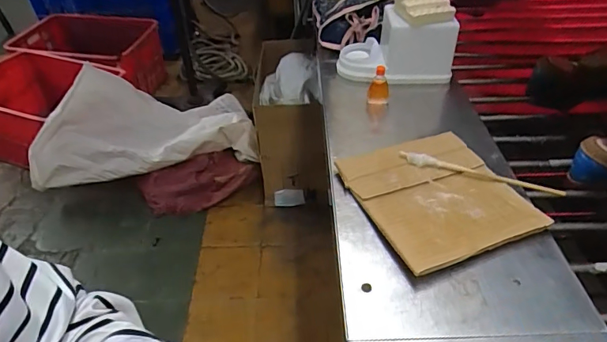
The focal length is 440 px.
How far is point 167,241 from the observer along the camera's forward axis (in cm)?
154.0

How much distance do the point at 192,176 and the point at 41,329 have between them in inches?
56.76

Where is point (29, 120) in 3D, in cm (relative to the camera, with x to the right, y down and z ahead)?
(-95.3, -17.5, 154.4)

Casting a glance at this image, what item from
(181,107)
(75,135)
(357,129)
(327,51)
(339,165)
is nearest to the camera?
(339,165)

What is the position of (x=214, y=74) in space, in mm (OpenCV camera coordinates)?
(-464, -501, 2317)

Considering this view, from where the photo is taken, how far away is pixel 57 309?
0.862ft

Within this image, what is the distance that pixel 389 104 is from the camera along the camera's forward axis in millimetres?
752

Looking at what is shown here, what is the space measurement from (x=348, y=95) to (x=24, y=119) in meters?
1.340

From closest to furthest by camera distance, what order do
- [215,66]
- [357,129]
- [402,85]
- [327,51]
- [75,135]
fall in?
1. [357,129]
2. [402,85]
3. [327,51]
4. [75,135]
5. [215,66]

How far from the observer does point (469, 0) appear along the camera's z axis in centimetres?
117.5

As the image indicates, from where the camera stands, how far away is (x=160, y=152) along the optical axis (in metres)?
1.603

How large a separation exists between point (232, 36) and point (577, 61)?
7.055 feet

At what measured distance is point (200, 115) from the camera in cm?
189.4

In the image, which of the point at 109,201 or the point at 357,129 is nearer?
the point at 357,129

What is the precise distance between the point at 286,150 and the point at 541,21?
0.818 m

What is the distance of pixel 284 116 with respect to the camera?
139.5cm

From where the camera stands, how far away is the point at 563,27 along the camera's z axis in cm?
112.2

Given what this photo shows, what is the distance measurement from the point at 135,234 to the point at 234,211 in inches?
14.24

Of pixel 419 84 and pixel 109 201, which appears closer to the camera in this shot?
pixel 419 84

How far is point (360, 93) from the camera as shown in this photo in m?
0.742

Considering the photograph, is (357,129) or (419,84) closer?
(357,129)

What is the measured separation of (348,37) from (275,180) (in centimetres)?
83.4

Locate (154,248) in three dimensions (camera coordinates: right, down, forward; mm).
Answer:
(-518, 268, 1542)
